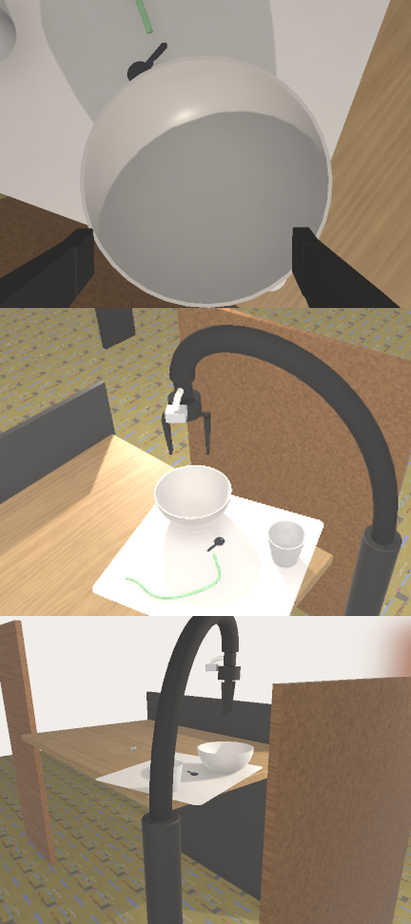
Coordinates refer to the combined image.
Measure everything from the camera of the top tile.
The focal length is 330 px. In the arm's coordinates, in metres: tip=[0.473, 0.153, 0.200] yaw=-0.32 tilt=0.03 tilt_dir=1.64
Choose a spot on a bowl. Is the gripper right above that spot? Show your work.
Bowl: at (205, 180)
Where the gripper would land: (210, 170)
Error right in the image ~ -0.005 m
Error up in the image ~ -0.009 m
Image right, in the arm's axes = (cos(yaw), sin(yaw)) = (cos(-0.32), sin(-0.32)) = (0.949, -0.315)
Image up, in the arm's axes = (-sin(yaw), cos(yaw)) = (0.315, 0.949)
Move = error right * image right + error up * image up = -0.005 * (0.949, -0.315) + (-0.009) * (0.315, 0.949) = (-0.008, -0.007) m
New position = tip + move = (0.473, 0.153) + (-0.008, -0.007) = (0.465, 0.146) m
Length of the move = sqrt((-0.008)**2 + (-0.007)**2) = 0.011 m
Lined up (within 0.02 m)? 0.011 < 0.02, so yes
